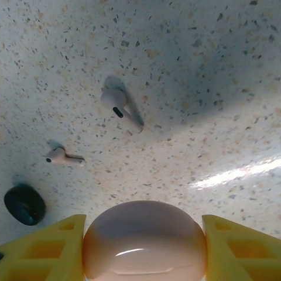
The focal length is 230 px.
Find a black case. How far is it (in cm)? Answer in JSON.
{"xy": [24, 205], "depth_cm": 23.8}
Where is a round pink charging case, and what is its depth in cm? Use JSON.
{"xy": [145, 243], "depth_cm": 7.5}
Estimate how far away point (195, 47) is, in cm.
11.3
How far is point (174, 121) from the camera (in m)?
0.14
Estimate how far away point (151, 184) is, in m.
0.17
